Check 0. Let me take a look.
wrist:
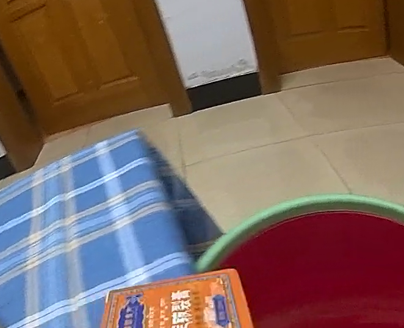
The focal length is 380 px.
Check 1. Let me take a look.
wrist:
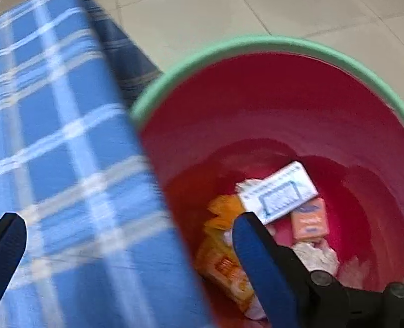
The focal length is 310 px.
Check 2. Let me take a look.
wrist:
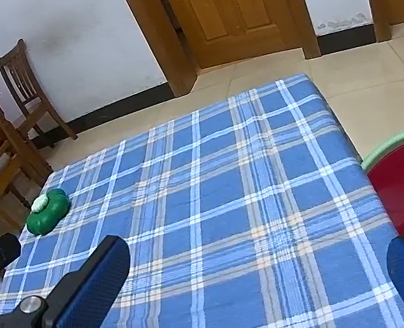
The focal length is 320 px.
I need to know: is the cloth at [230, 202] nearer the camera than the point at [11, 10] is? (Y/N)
Y

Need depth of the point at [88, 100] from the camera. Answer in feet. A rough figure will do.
8 feet

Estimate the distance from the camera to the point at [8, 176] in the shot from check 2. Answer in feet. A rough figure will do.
5 feet

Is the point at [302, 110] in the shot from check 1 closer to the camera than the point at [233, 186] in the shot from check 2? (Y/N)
Y

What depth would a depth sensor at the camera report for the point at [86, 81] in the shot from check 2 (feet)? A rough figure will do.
7 feet

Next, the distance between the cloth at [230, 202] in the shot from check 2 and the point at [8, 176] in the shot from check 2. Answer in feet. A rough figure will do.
5 feet

